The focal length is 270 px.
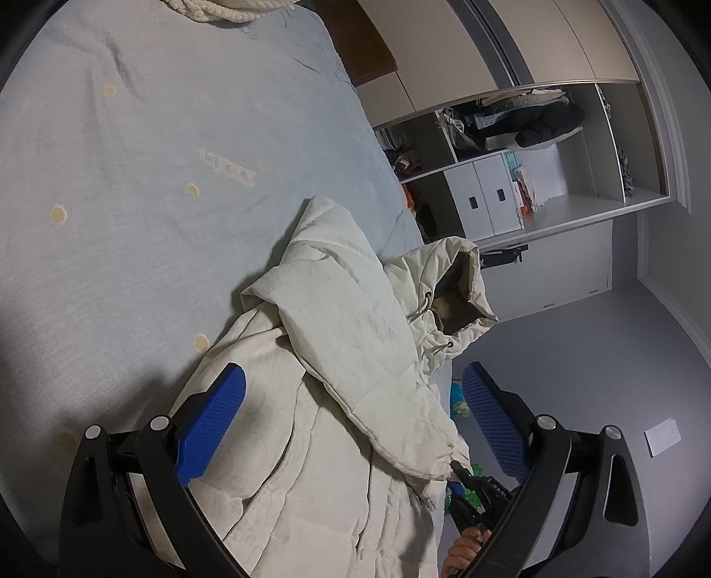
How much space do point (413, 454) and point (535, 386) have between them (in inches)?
77.29

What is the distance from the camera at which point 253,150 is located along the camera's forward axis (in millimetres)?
270

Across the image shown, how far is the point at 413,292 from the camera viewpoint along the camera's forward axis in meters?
0.485

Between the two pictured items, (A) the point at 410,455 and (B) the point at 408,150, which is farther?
(B) the point at 408,150

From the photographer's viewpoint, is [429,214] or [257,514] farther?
[429,214]

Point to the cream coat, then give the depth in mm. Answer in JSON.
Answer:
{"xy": [320, 399], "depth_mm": 221}

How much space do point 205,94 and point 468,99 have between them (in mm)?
1499

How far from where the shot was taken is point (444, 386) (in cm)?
84.2

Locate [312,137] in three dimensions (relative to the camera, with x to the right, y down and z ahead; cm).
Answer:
(-7.7, -27.4, 43.1)

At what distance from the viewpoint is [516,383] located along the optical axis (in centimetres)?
179.2

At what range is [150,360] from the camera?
0.412ft

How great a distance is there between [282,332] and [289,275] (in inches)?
1.80

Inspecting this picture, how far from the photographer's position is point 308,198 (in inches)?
14.14

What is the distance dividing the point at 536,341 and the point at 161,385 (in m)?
2.563

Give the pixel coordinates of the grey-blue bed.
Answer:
[133, 156]

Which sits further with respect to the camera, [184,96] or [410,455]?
[410,455]

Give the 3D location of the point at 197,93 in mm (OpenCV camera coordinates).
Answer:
(-167, -208, 197)

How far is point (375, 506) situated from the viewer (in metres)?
0.246

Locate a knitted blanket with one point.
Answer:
(221,10)

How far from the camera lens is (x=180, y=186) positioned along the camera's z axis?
0.171 m
